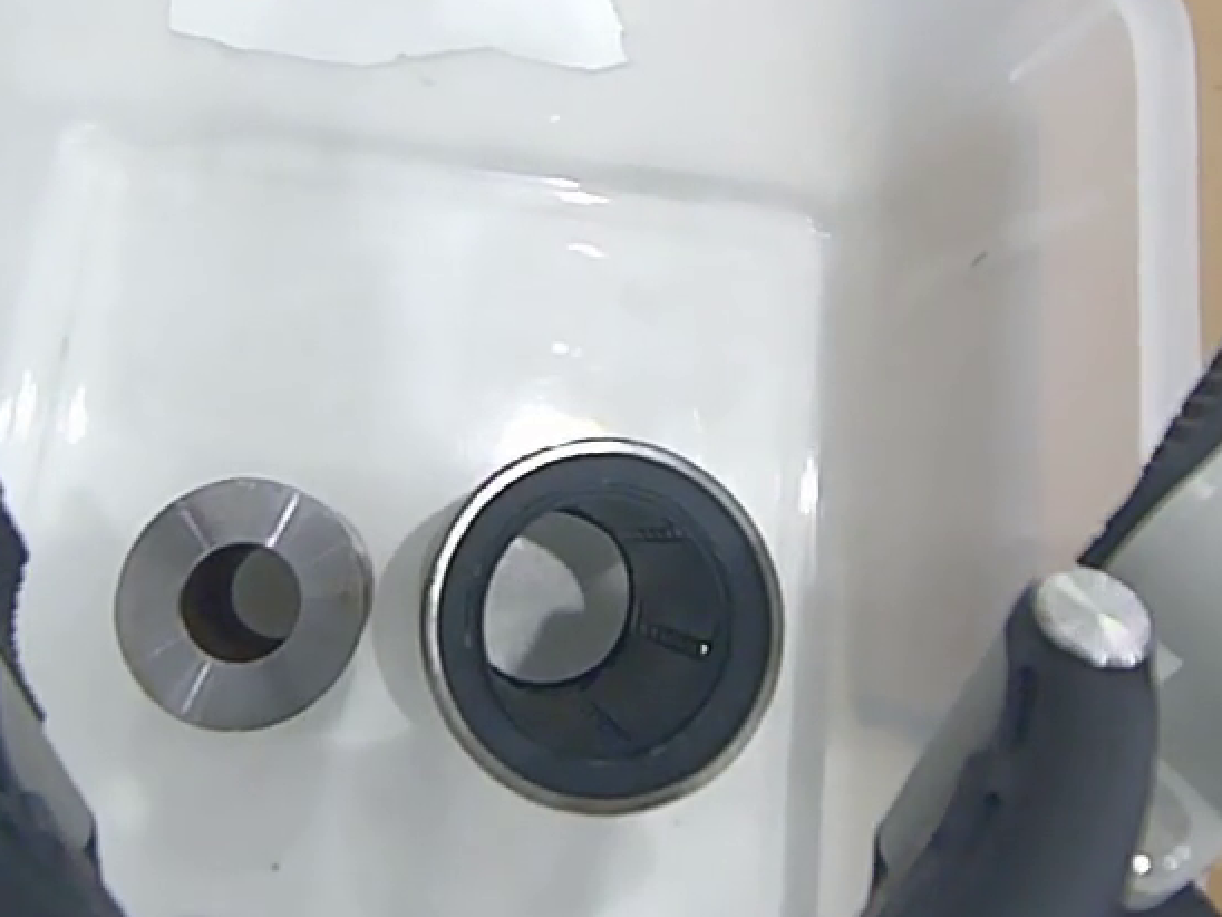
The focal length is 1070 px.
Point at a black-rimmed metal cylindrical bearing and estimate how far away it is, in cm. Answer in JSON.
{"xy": [670, 701], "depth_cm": 15.9}
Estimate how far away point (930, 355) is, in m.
0.198
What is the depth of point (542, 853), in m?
0.207
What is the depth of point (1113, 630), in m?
0.082
